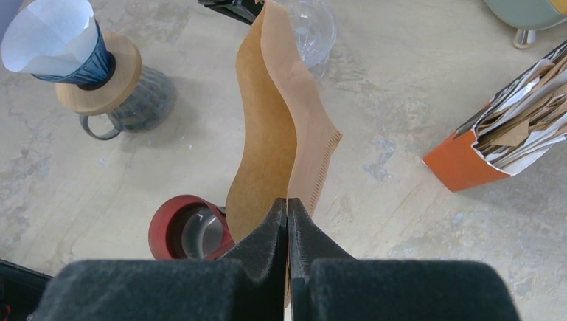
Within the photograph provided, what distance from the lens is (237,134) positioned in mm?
474

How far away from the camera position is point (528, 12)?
376 mm

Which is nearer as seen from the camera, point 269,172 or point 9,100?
point 269,172

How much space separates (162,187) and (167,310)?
472 mm

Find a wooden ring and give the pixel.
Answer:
(108, 88)

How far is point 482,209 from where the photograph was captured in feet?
1.226

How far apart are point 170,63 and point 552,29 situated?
1.848 feet

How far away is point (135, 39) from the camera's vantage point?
576 mm

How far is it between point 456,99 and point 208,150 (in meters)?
0.351

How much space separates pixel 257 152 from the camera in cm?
14.4

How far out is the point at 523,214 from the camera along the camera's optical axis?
14.29 inches

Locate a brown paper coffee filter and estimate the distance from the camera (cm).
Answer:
(274, 129), 14.1 cm

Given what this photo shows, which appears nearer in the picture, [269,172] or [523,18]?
[269,172]

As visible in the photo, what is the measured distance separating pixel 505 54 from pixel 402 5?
0.162 metres

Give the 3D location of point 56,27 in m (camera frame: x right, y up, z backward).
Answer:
(-0.249, 0.145, -0.358)

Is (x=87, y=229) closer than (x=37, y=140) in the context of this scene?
Yes

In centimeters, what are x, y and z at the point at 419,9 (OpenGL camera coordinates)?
(20.4, 22.4, -47.7)

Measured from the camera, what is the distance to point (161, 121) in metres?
0.506

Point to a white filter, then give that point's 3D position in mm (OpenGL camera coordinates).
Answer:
[49, 29], at (-258, 144, -360)

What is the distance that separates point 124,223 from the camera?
467mm

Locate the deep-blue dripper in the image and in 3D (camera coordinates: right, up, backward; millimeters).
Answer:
(86, 63), at (-220, 109, -364)
